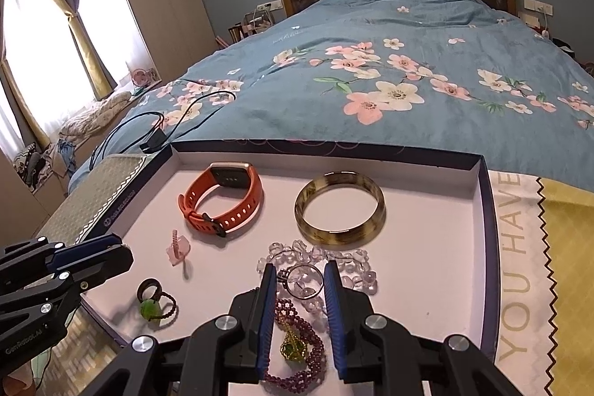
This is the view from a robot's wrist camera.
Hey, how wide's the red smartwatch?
Looks like 6.6cm.
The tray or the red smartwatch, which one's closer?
Looks like the tray.
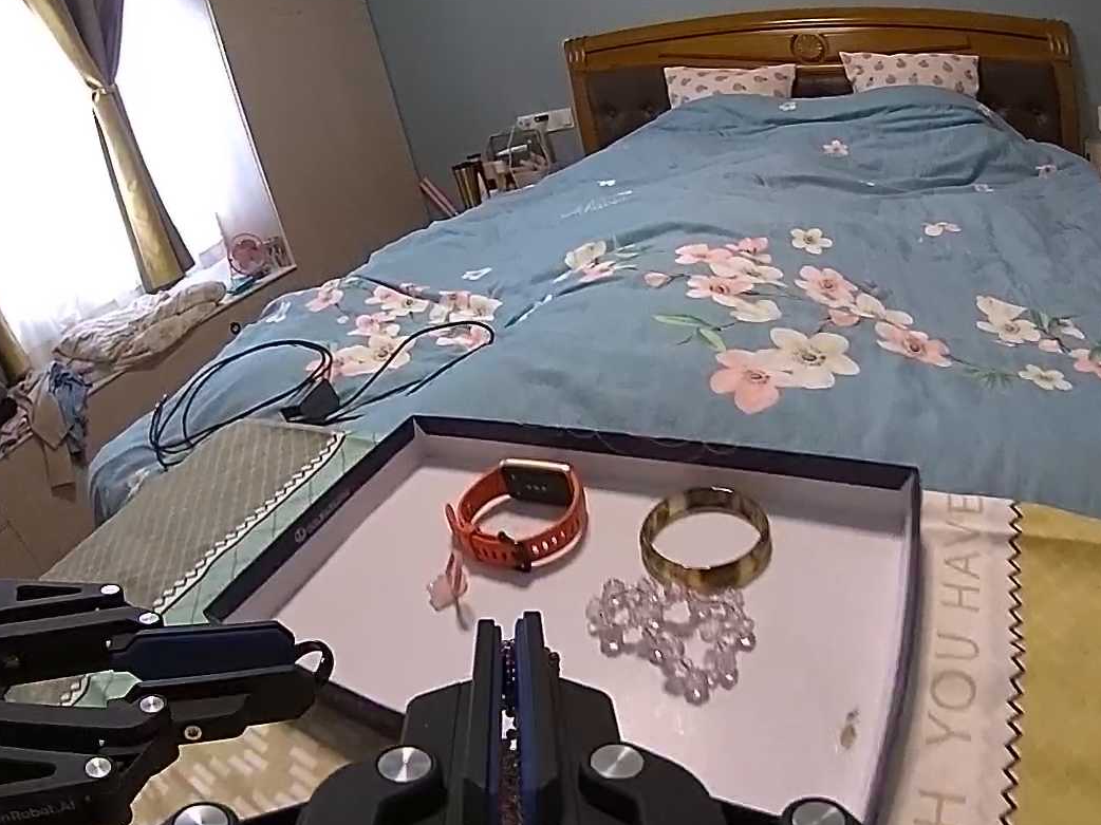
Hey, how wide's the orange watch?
Looks like 6.9cm.
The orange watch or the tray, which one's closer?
Looks like the tray.
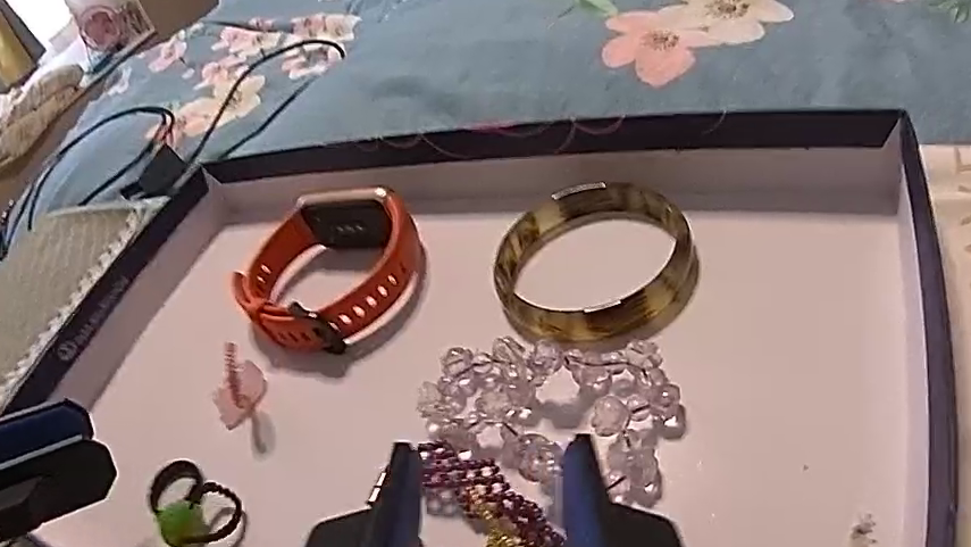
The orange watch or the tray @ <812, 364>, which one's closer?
Looks like the tray.
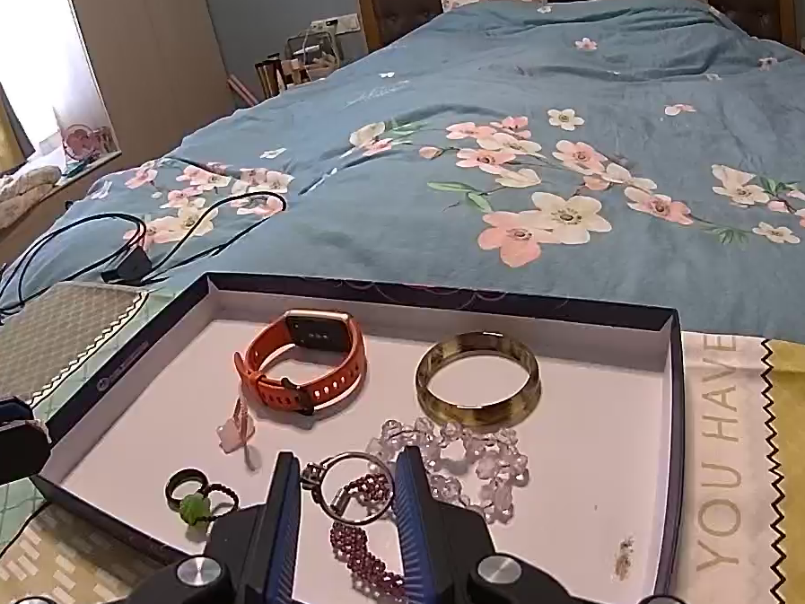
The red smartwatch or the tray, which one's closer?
Looks like the tray.
